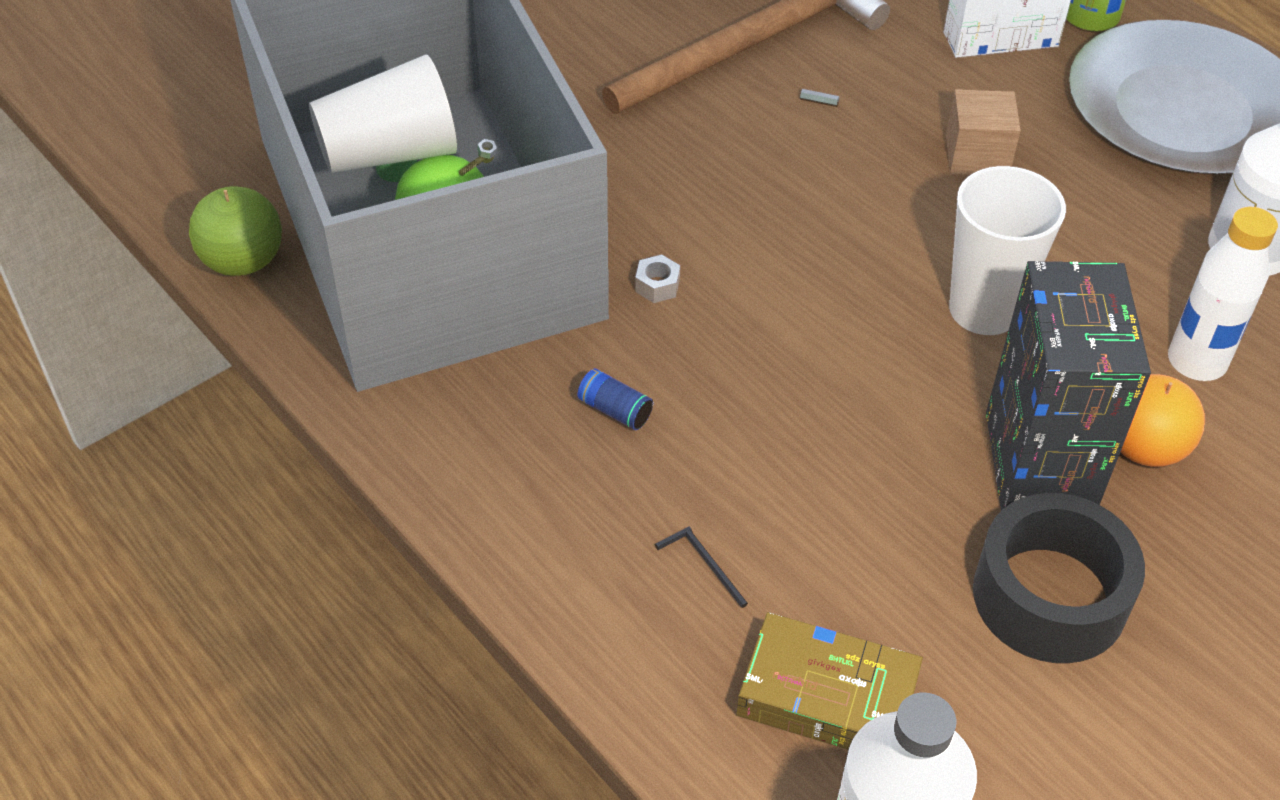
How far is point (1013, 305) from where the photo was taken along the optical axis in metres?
1.199

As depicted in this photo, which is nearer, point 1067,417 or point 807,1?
point 1067,417

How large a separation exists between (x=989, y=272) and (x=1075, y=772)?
14.48 inches

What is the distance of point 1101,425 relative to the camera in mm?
1034

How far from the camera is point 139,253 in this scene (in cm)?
129.1

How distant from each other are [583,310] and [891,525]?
0.287 metres

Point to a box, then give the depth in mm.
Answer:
(822, 681), 1002 mm

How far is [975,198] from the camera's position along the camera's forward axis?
119.1 cm

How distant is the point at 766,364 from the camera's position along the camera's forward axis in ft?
3.955

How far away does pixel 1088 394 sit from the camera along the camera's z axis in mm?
1010

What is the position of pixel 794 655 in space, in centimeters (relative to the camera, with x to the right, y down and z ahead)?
(9.8, 16.2, 101.3)

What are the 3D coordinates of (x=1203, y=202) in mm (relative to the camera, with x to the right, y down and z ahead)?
(466, -163, 1322)

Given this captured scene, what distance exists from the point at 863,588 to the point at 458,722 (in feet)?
2.854

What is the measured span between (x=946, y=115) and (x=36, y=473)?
50.50 inches

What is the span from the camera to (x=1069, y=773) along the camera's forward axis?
99.3 centimetres

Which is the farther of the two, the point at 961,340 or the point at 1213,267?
the point at 961,340

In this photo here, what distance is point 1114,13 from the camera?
1448 millimetres
